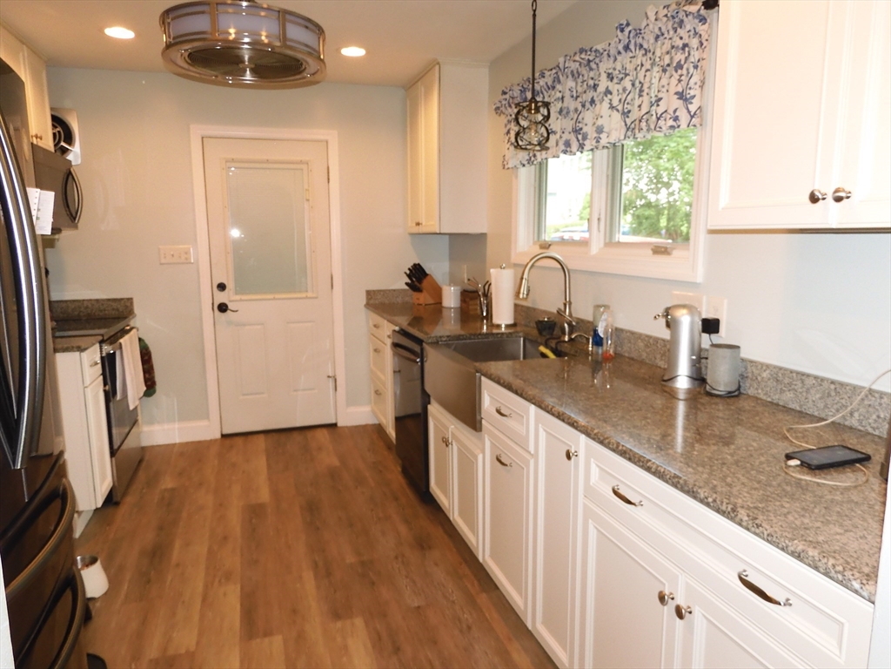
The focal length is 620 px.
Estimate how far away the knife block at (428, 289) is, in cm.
453.4
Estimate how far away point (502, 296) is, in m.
3.36
